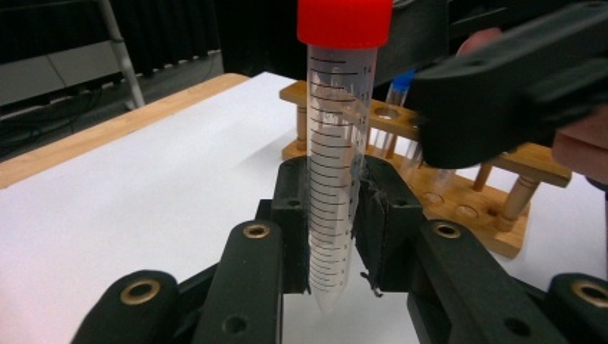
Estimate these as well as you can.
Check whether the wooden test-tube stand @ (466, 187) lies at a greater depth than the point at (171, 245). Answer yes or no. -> yes
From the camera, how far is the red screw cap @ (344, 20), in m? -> approx. 0.061 m
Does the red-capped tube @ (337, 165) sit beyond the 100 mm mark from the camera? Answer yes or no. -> no
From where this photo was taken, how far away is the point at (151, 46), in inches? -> approx. 80.8 in
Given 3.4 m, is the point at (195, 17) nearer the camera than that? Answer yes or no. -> yes
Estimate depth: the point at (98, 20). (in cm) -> approx. 168.5 cm
